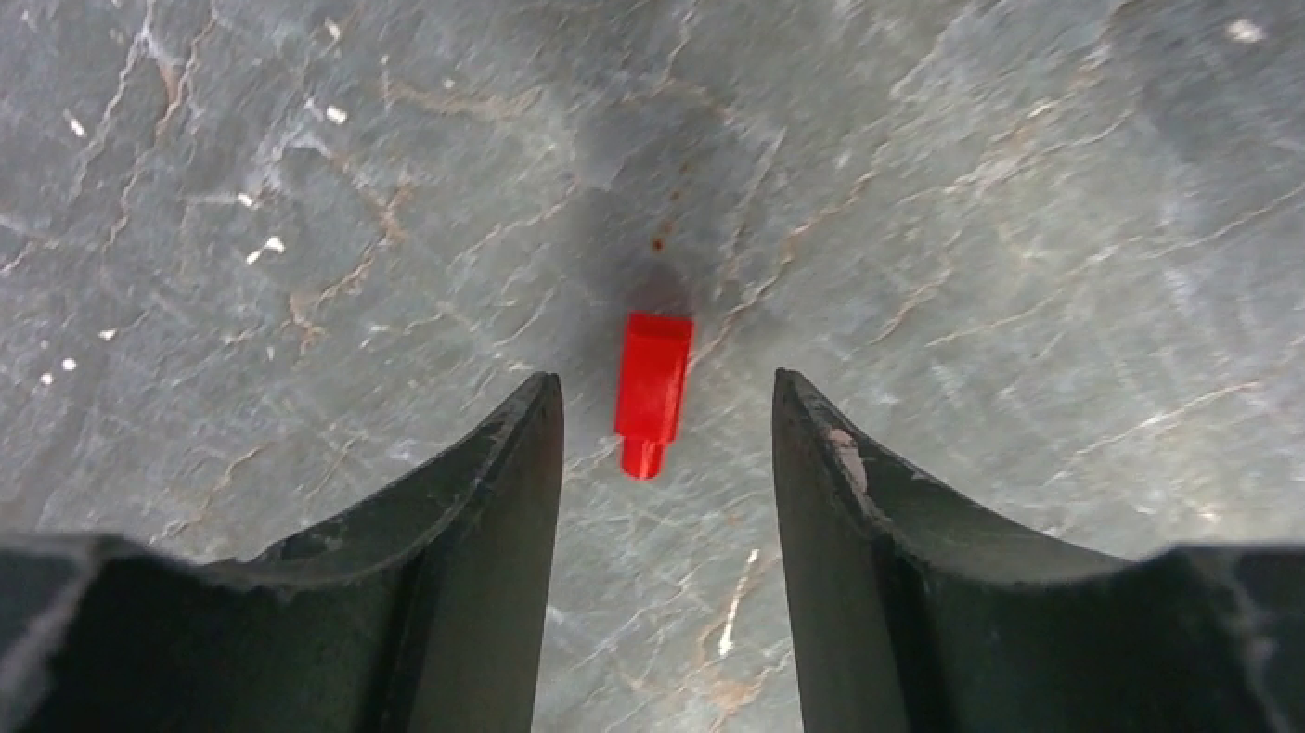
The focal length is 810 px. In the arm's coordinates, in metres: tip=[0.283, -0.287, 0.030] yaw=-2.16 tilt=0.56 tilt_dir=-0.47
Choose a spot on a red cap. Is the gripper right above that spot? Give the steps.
Red cap: pixel (656, 353)
Where the gripper would land: (670, 369)
Offset right in the picture ~ -0.002 m
Offset up in the picture ~ 0.003 m
Picture right, in the arm's axes = (cos(yaw), sin(yaw)) = (cos(-2.16), sin(-2.16)) = (-0.556, -0.831)
Picture up, in the arm's axes = (-sin(yaw), cos(yaw)) = (0.831, -0.556)
Move = offset right * picture right + offset up * picture up = -0.002 * (-0.556, -0.831) + 0.003 * (0.831, -0.556) = (0.004, 0.000) m
New position = tip + move = (0.283, -0.287) + (0.004, 0.000) = (0.287, -0.287) m
Distance to move = sqrt(0.004**2 + 0.000**2) = 0.004 m
Lined up (within 0.02 m)? 0.004 < 0.02, so yes
